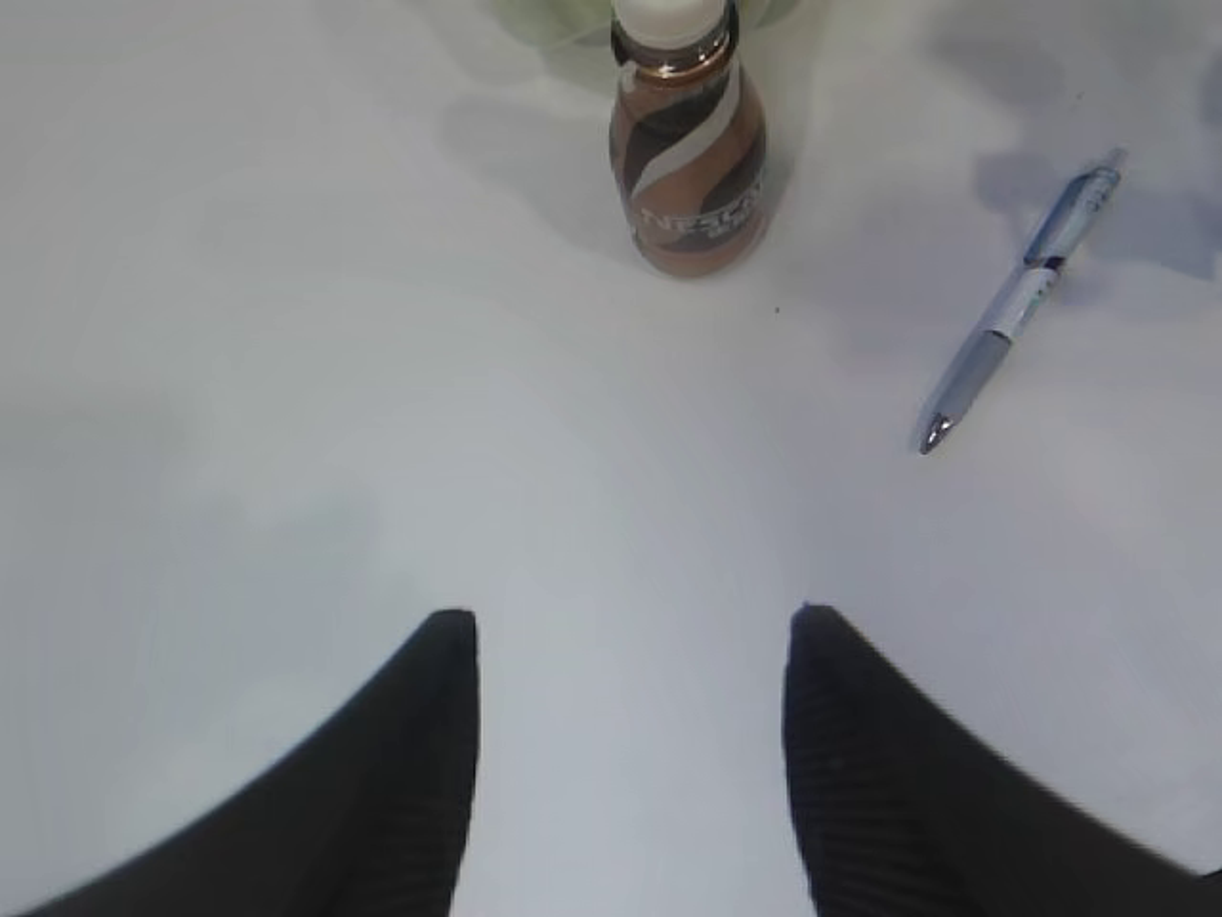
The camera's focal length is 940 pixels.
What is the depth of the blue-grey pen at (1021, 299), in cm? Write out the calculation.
Physical span ≈ 15.0 cm
Endpoints: (927, 453), (1114, 149)
Span in pixels = √((1114 - 927)² + (453 - 149)²) = 357 px
Distance from the camera = focal length × physical span / span in pixels = 940 × 15.0 / 357 = 39.5 cm
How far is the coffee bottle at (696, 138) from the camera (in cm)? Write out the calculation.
Physical span ≈ 5.3 cm
Endpoints: (611, 138), (764, 138)
Span in pixels = 764 - 611 = 153 px
Distance from the camera = focal length × physical span / span in pixels = 940 × 5.3 / 153 = 32.6 cm
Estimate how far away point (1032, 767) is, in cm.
34.6
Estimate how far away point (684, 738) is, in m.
0.364
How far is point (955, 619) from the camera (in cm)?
36.0
